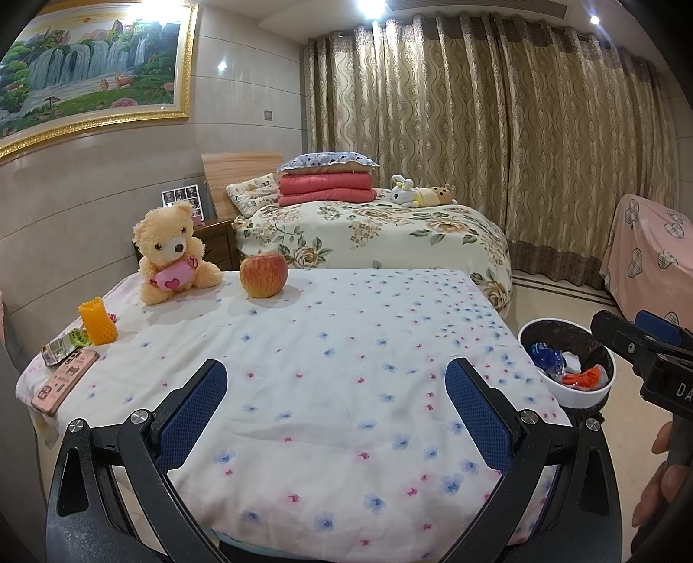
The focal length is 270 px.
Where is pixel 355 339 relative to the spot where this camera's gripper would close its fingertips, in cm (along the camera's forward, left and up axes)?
(22.0, -2.9, -3.9)

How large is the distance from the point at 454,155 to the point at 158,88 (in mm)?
2143

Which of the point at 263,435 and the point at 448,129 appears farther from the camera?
the point at 448,129

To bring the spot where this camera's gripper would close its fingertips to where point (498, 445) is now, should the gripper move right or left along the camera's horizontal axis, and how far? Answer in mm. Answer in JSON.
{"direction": "right", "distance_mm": 52}

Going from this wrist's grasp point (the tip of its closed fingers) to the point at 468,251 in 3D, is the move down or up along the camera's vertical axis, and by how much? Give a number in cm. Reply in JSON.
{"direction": "up", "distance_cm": 15.8}

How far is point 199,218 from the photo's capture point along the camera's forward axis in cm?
137.6

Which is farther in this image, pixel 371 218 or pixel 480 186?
pixel 480 186

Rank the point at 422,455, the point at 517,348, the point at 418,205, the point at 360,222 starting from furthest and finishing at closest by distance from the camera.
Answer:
1. the point at 418,205
2. the point at 360,222
3. the point at 517,348
4. the point at 422,455

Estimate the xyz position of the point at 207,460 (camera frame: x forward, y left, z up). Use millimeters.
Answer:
(179, 111, -155)

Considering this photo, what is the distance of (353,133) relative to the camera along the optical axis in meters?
2.114

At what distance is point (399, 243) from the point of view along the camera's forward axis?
1051mm

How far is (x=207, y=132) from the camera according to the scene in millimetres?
1520

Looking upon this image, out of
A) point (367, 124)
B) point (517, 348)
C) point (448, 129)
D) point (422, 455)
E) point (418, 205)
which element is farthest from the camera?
point (367, 124)

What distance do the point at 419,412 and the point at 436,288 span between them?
0.989 feet

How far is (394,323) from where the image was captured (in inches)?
15.04

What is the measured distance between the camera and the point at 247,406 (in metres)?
0.247

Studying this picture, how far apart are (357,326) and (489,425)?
0.315 m

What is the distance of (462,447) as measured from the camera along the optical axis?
0.182 meters

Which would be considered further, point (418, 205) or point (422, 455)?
point (418, 205)

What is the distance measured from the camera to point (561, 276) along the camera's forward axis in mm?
1565

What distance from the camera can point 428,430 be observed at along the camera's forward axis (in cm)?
20.6

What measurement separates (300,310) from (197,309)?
0.648 ft

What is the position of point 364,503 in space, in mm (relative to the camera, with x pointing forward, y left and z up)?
(148, -23, -162)

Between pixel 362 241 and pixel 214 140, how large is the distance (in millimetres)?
1374

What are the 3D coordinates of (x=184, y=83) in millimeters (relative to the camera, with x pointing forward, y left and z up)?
(1193, 996, 1346)

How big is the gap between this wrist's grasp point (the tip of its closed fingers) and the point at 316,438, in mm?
131

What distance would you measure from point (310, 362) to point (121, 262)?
153.5 centimetres
